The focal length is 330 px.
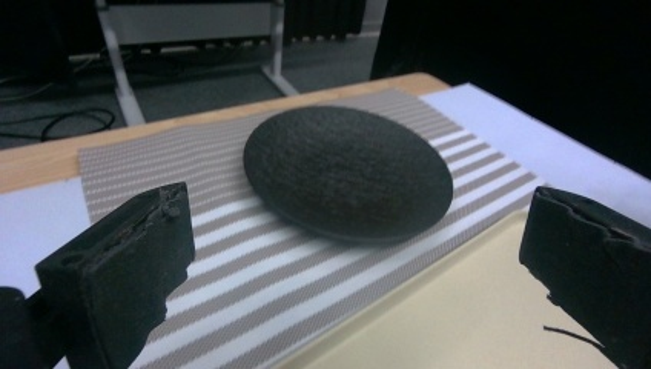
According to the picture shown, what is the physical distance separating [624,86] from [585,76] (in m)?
0.09

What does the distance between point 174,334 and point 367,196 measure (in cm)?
19.5

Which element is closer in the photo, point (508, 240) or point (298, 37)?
point (508, 240)

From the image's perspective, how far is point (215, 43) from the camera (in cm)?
205.2

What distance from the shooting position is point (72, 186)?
288 mm

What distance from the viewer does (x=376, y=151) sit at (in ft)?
1.23

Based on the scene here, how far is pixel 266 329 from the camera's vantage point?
0.722 ft

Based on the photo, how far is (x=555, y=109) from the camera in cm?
94.9

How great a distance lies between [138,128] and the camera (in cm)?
39.2

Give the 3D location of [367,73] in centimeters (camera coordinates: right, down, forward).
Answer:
(26.7, -71.1, 211.6)

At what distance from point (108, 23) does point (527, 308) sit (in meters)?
1.61

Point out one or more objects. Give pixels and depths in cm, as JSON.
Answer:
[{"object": "striped placemat", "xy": [231, 260], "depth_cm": 25.5}, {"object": "beige tray", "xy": [446, 323], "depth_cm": 24.0}]

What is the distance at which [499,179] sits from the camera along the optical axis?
39.0cm

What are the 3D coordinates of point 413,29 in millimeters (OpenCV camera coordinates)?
(358, -631, 1352)

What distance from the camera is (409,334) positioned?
0.23 metres

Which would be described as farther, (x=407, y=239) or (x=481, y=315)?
(x=407, y=239)

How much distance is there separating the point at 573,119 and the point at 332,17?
6.261ft

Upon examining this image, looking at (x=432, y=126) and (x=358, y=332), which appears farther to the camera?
(x=432, y=126)
